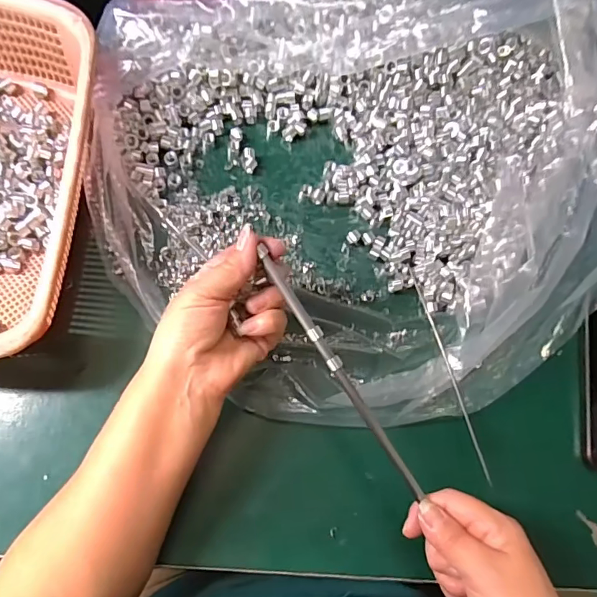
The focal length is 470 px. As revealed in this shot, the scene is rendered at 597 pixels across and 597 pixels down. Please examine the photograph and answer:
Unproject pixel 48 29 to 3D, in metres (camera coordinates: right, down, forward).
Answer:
(-0.203, -0.210, 0.404)

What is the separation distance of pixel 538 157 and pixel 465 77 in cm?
10.1

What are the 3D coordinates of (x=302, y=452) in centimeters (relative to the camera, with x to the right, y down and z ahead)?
(0.2, 13.5, 38.4)

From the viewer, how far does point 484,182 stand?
0.462 metres

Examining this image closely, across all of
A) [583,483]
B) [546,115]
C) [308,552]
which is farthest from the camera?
[546,115]

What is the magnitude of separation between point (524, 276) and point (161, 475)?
36.4 cm

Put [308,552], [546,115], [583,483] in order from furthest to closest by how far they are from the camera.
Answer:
[546,115]
[583,483]
[308,552]

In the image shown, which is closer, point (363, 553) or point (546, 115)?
point (363, 553)

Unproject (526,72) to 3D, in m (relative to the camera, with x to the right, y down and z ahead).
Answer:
(0.211, -0.203, 0.493)

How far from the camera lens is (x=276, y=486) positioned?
0.371 m

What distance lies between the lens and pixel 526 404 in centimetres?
42.6

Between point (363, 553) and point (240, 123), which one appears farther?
point (240, 123)

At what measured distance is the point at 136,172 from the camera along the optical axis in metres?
0.431

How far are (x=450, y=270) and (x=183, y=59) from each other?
0.996 feet

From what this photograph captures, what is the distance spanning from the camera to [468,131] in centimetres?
47.2

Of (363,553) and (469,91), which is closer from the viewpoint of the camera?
(363,553)

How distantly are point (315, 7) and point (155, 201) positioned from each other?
0.229 meters

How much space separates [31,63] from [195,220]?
0.631 feet

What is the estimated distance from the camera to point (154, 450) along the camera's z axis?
29.5 cm

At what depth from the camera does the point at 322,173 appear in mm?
474

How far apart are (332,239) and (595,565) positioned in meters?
0.371

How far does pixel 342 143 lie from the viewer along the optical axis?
1.595 ft

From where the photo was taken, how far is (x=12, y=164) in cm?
40.0
